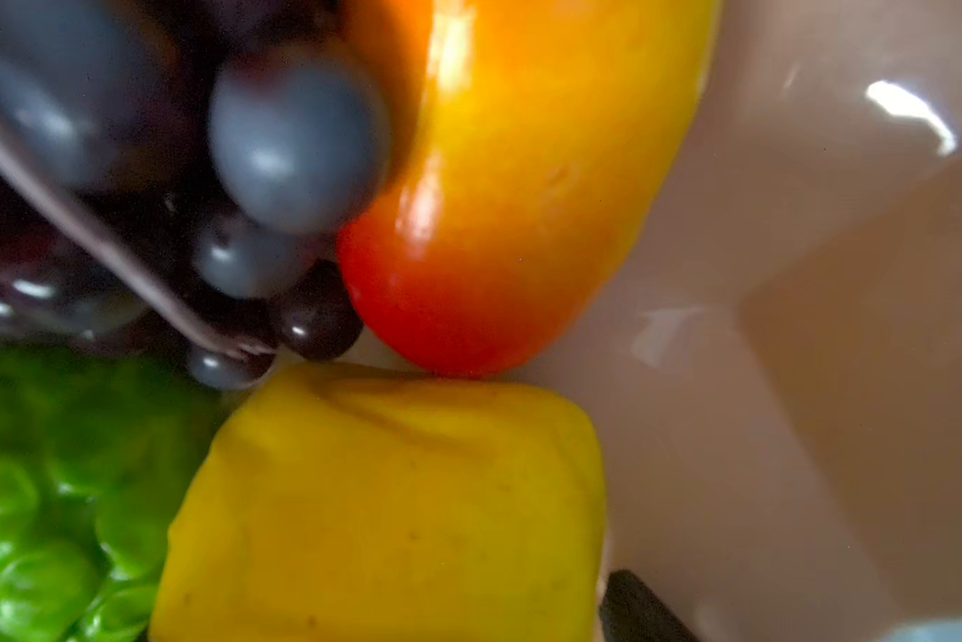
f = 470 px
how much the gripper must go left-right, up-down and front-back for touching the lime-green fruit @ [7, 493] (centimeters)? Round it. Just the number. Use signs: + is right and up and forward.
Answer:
(-7, +3, -1)
